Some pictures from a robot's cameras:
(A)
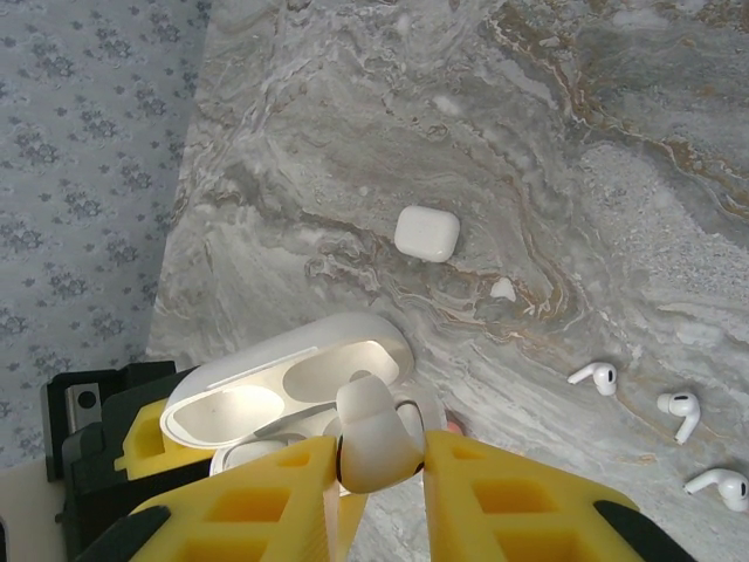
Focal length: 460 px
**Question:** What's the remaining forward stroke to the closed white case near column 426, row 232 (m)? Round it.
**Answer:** Approximately 0.31 metres.

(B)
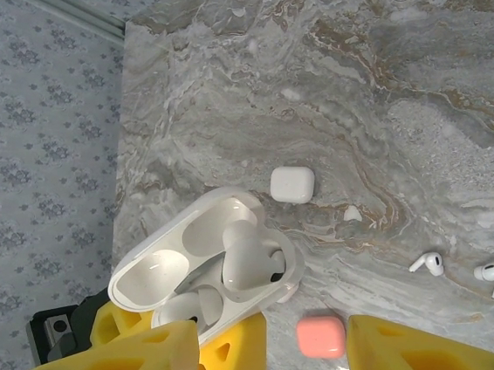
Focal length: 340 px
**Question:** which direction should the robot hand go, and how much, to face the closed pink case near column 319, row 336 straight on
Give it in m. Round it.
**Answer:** I'd say 0.06 metres to the right and 0.22 metres down.

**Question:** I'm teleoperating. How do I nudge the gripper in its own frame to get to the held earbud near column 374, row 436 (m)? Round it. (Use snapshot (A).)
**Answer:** 0.00 metres to the left, 0.01 metres up and 0.00 metres back to get there.

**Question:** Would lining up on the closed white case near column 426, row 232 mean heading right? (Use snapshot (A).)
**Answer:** yes

